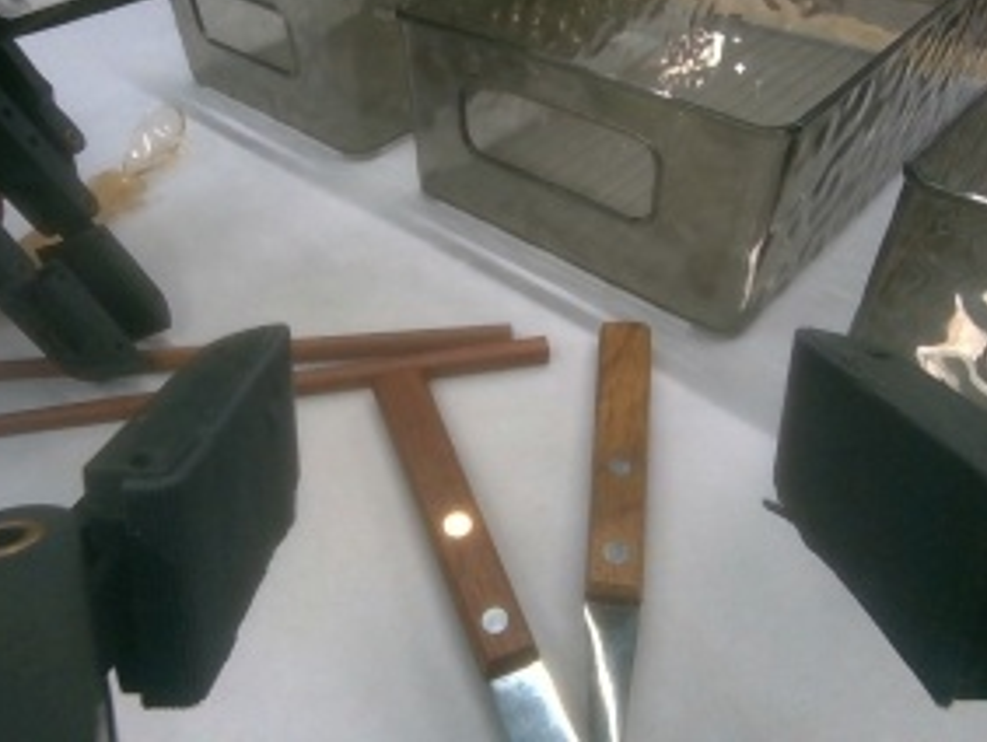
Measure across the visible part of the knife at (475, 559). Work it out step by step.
True size: about 1.3 cm
Opposite edges: (444, 572), (496, 551)
Size in pixels = sqrt((496 - 444)^2 + (572 - 551)^2) = 56 px
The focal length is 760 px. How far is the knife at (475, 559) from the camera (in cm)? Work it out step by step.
Distance from the camera = focal length * true size / size in pixels = 760 * 1.3 / 56 = 17.6 cm
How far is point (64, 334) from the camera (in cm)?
22.8
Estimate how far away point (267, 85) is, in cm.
36.9
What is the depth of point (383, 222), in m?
0.31
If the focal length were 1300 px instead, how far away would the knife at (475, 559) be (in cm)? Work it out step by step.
Distance from the camera = focal length * true size / size in pixels = 1300 * 1.3 / 56 = 30.2 cm
